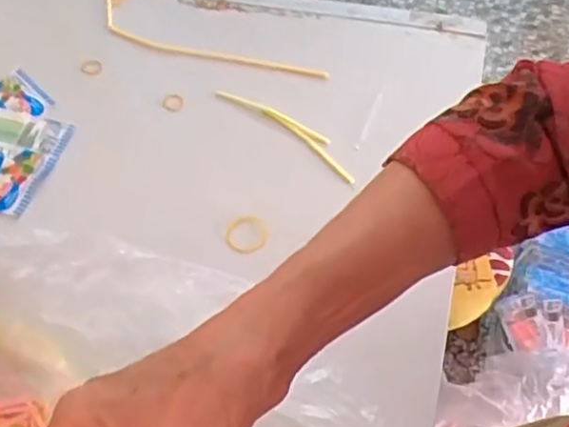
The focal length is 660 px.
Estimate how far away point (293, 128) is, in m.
0.603
